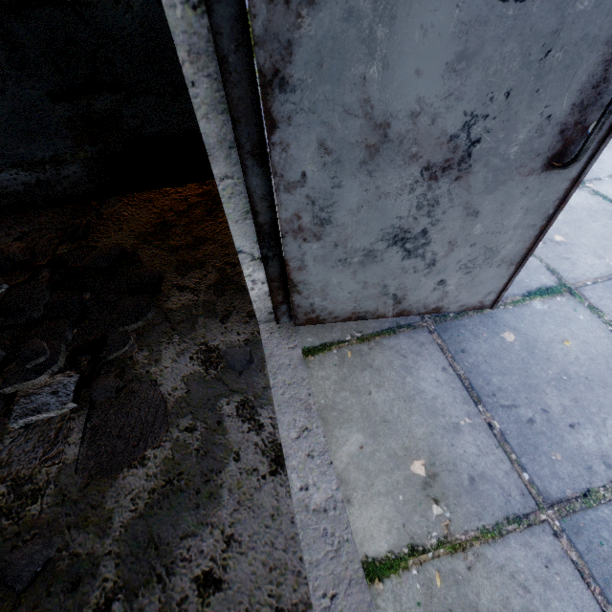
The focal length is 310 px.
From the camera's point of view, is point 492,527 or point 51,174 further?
point 51,174

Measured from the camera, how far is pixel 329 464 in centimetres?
132

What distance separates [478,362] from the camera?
1.69 metres

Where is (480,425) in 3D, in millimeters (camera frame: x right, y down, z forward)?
(847, 578, 1484)

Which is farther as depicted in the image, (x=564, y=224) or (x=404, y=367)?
(x=564, y=224)

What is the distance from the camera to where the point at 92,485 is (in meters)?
1.32

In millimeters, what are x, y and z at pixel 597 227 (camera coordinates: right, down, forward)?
(2223, -602, 2336)

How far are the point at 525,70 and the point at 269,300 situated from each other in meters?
1.32

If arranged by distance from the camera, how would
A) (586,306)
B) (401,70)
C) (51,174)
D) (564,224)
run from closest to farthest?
1. (401,70)
2. (586,306)
3. (564,224)
4. (51,174)

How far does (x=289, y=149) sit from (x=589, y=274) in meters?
2.23

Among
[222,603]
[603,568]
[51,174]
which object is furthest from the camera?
[51,174]

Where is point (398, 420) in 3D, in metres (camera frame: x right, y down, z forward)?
(0.46, 0.57, 1.52)

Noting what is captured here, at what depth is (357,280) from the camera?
1.52 metres

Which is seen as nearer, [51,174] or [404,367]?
[404,367]

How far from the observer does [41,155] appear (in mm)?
2424

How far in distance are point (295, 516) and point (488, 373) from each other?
1209mm

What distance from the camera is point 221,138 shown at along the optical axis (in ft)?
3.30

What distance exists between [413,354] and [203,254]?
5.20 feet

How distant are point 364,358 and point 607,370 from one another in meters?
1.27

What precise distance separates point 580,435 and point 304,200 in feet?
5.44

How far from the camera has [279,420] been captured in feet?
4.76

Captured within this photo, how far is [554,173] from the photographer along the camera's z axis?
1.14 meters

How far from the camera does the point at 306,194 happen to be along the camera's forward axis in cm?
114
